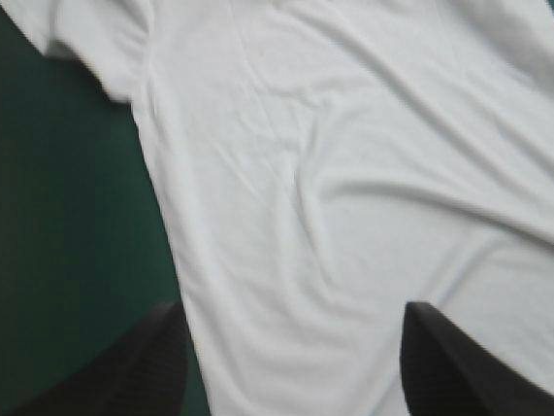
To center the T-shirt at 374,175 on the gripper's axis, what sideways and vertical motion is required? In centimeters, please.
In gripper coordinates, pointing the fingers straight at the T-shirt at 374,175 calls for a shift of 8.1cm right and 6.2cm down.
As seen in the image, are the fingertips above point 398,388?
Yes.
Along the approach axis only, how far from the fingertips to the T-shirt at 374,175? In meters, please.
Ignoring sideways offset, the T-shirt at 374,175 is ahead of the fingertips along the approach axis by 0.343m.
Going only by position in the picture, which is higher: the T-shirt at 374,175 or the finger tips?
In the picture, the T-shirt at 374,175 appears higher than the finger tips.
